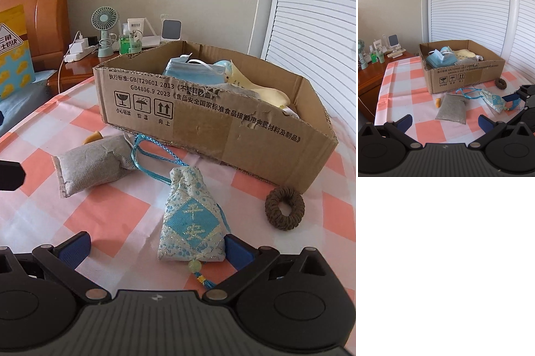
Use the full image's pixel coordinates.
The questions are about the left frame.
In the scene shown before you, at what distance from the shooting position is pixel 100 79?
0.618 ft

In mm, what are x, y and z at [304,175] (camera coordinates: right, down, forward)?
(120, -3, 166)

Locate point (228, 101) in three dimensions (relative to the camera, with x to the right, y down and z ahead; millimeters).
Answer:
(42, -62, 155)

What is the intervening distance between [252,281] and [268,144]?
12.9 centimetres

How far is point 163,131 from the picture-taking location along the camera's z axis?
0.207 m

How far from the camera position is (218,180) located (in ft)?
0.633

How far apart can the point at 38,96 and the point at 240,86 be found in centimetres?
57.8

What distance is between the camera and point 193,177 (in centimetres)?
16.1

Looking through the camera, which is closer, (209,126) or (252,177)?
(209,126)

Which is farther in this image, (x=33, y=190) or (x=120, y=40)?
(x=120, y=40)

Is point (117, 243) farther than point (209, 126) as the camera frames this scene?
No

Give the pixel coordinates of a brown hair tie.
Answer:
(285, 208)

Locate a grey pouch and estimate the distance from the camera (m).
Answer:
(93, 164), 0.168 m

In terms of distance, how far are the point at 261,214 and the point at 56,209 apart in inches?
7.18

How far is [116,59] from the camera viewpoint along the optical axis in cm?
20.4

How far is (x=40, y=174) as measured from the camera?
0.587ft

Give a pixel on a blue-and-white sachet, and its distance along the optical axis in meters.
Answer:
(191, 222), 0.141 meters

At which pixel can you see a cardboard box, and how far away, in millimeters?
[218, 109], 164 millimeters

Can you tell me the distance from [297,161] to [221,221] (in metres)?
0.091

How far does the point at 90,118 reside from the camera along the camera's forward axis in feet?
0.813

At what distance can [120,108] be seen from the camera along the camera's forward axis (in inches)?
8.18
